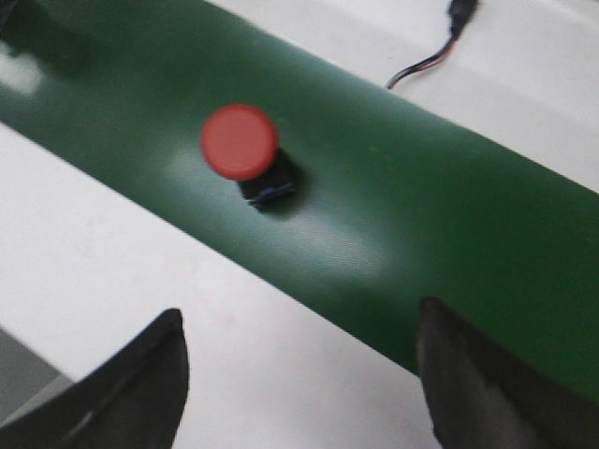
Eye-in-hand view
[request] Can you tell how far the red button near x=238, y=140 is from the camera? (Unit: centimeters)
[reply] 20.4 centimeters
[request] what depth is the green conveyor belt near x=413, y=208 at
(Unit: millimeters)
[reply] 281 millimeters
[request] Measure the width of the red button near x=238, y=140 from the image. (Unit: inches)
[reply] 1.4 inches
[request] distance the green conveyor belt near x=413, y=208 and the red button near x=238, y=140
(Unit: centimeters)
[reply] 12.7 centimeters
